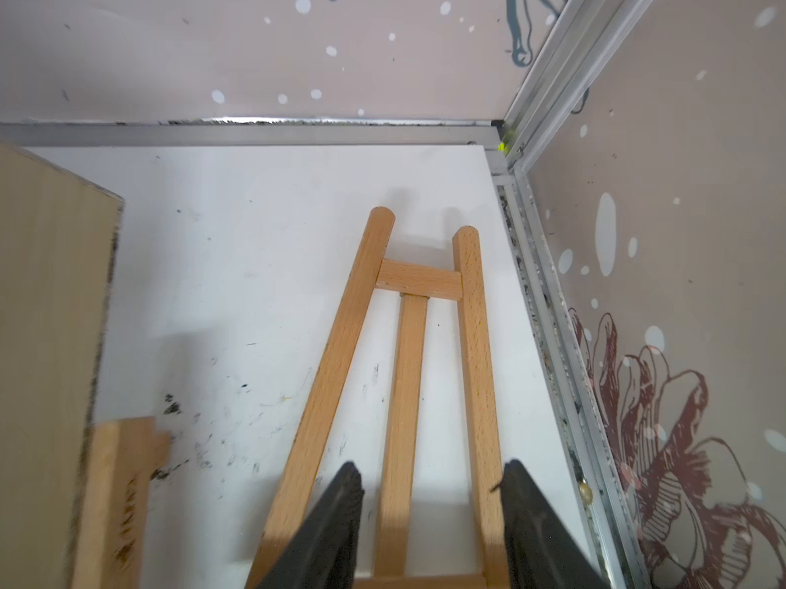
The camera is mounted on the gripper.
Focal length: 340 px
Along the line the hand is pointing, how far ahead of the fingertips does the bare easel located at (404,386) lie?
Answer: 12.0cm.
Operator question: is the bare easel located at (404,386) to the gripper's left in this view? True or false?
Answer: True.
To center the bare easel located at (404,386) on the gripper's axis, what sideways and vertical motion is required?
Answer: Left: 2.2cm / down: 7.6cm.
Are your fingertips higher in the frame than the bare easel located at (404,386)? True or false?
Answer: False.
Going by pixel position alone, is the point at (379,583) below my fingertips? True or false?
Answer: True.
